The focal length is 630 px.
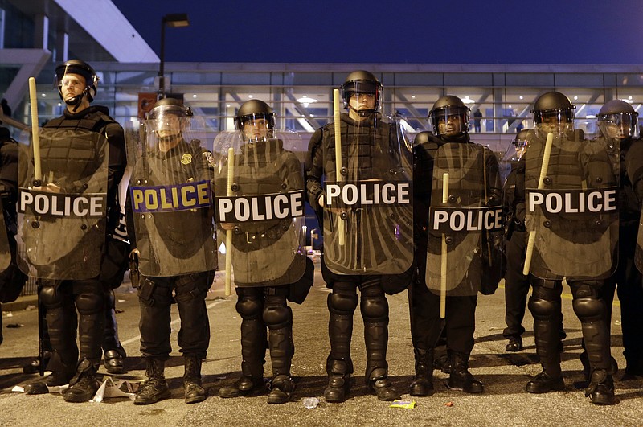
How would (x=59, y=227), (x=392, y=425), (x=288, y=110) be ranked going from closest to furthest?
(x=392, y=425) < (x=59, y=227) < (x=288, y=110)

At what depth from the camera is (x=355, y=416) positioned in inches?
159

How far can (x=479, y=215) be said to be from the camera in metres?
4.75

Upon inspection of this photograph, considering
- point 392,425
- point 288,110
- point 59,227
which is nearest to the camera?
point 392,425

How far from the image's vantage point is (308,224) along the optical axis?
4.91 m

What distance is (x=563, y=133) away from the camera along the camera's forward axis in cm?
464

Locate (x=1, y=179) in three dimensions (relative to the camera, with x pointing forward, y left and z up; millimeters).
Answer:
(4906, 2505, 264)

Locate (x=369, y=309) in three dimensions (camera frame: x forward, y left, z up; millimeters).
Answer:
(4547, -347, -699)

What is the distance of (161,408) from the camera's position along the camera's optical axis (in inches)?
171

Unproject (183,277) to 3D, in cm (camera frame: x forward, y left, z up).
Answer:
(460, 101, -47)

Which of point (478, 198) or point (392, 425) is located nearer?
point (392, 425)

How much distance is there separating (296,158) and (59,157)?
1742 mm

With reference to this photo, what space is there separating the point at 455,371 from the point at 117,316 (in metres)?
6.54

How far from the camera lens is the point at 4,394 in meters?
4.83

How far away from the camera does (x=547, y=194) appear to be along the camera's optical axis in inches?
176

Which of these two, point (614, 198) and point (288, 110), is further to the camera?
point (288, 110)

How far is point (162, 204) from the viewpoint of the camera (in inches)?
178

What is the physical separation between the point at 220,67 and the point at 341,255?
2734 centimetres

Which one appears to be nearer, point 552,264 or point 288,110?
point 552,264

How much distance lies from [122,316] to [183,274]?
5703 mm

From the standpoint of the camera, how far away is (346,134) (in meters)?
4.61

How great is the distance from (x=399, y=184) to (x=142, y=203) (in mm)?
1866

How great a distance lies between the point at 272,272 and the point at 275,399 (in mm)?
885
